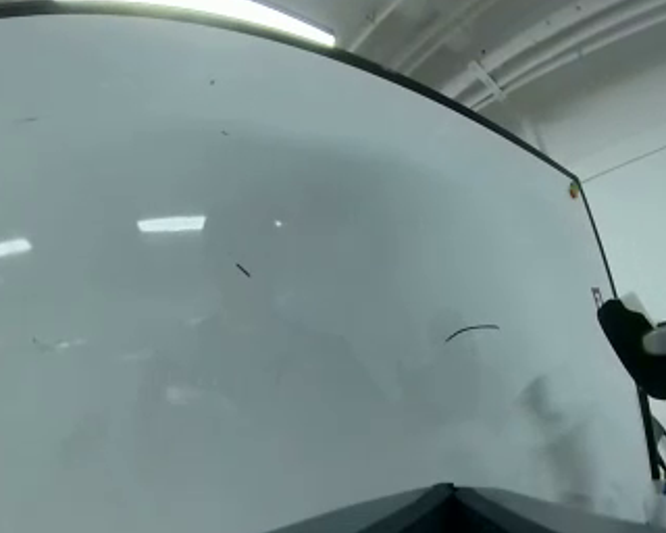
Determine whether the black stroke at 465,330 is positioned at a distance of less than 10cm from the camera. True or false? False.
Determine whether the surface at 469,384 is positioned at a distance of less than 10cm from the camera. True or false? False.
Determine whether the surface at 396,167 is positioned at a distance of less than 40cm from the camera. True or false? True.
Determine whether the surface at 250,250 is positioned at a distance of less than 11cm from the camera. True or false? False.
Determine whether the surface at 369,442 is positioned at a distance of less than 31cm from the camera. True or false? True.
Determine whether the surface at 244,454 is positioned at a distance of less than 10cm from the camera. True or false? False.
